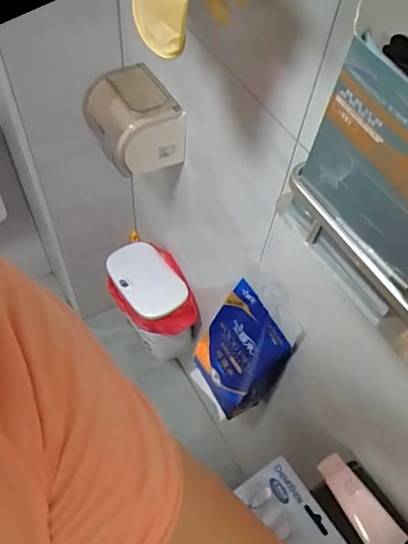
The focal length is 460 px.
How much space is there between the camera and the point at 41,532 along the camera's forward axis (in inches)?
7.79

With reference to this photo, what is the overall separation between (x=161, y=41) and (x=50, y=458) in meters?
0.372

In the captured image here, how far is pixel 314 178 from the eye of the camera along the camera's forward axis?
0.353 meters

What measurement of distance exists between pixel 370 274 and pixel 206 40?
0.481 metres

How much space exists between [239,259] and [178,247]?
27.4 centimetres

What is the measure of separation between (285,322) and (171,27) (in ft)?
1.639

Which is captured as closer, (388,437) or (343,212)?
(343,212)

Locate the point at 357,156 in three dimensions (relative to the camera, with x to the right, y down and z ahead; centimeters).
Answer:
(10.1, -7.6, 30.5)

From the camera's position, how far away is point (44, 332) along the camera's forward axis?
8.18 inches

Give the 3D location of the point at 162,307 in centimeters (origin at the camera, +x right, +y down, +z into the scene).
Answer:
(-10.5, 9.0, 115.7)

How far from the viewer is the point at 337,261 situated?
0.362 metres

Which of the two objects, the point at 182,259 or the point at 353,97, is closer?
the point at 353,97

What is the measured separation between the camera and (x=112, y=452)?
0.215m

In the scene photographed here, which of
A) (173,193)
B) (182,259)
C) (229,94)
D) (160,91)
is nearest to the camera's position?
(229,94)

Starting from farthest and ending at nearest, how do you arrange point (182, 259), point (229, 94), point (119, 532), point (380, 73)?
point (182, 259) → point (229, 94) → point (380, 73) → point (119, 532)

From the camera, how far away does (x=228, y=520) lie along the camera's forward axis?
0.258m

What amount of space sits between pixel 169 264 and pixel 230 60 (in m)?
0.669

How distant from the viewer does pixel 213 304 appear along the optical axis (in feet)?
3.942

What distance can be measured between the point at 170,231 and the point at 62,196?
30.2cm

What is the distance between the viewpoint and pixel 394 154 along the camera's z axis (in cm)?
27.9

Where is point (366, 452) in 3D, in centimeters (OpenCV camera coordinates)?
(25.7, 28.4, 73.1)

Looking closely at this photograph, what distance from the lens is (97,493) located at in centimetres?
20.5
